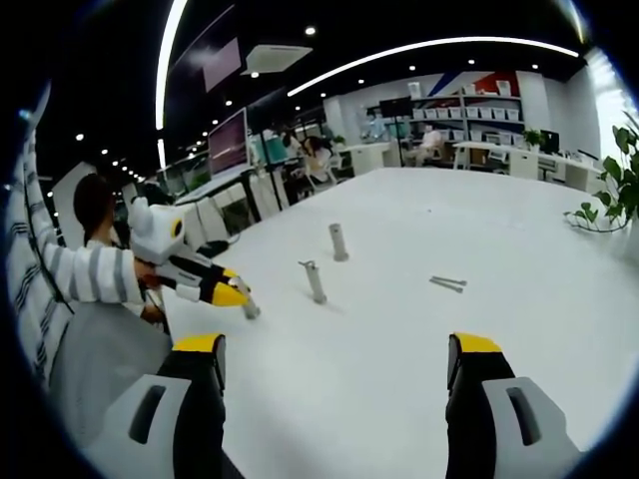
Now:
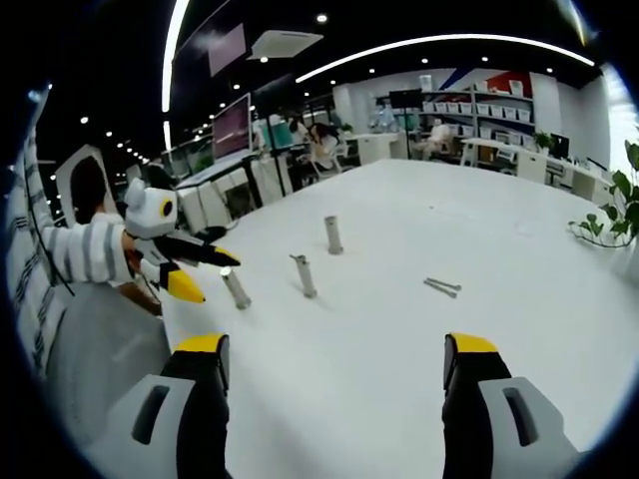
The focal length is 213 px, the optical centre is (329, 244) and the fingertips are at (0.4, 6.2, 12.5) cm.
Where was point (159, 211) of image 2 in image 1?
[170, 232]
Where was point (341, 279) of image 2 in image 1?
[349, 284]
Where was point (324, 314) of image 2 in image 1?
[333, 319]
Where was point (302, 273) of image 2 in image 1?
[311, 279]
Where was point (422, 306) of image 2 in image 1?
[429, 303]
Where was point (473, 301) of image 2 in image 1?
[478, 296]
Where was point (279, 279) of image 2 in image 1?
[288, 287]
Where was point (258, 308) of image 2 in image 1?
[268, 317]
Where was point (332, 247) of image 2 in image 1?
[338, 254]
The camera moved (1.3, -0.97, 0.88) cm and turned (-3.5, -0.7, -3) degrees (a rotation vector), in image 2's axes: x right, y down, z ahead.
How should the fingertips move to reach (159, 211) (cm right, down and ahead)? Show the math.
In image 1: (170, 232)
Lens distortion: too large to triangulate
Depth by eye ≈ 20.8 cm
Right of the camera ≈ -22.3 cm
Down from the camera ≈ -4.3 cm
Offset = (right, down, depth) − fingertips = (-22.3, -4.3, 20.8) − (0.4, 6.2, 12.5) = (-22.7, -10.5, 8.3) cm
Between the fingers? no
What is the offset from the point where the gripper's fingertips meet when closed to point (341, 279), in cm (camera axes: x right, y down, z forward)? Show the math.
In image 1: (349, 284)
Lens distortion: small
With the camera's turn undone = (349, 284) rotated by (3.5, 0.7, 3) degrees = (350, 272)
Disparity in x = 350 − 341 = 9 px, too small to triangulate
Depth by eye ≈ 30.9 cm
Right of the camera ≈ 1.8 cm
Down from the camera ≈ 5.3 cm
Offset = (right, down, depth) − fingertips = (1.8, 5.3, 30.9) − (0.4, 6.2, 12.5) = (1.4, -0.9, 18.4) cm
Between the fingers? no
